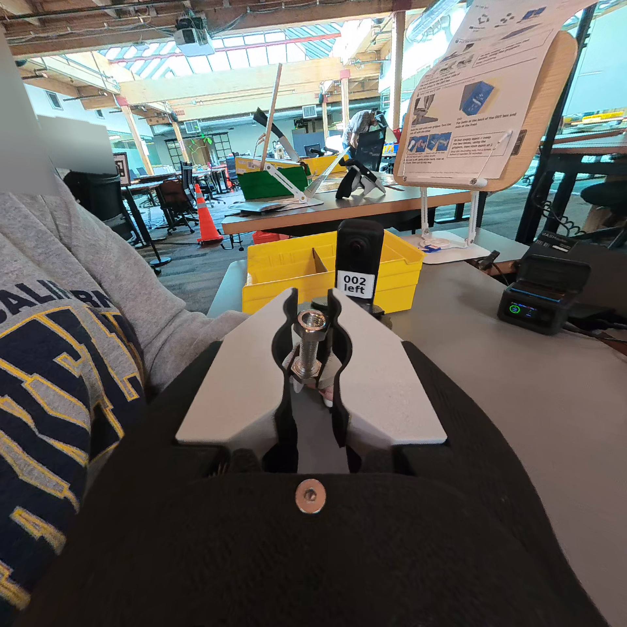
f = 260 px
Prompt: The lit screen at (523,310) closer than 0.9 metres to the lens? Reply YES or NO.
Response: YES.

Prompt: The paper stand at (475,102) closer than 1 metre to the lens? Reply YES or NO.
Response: YES.

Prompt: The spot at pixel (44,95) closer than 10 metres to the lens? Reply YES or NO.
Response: YES.

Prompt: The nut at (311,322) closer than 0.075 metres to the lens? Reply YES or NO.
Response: NO.

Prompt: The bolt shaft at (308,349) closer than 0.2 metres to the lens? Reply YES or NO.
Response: YES.

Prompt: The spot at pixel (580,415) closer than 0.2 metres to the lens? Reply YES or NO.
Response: NO.

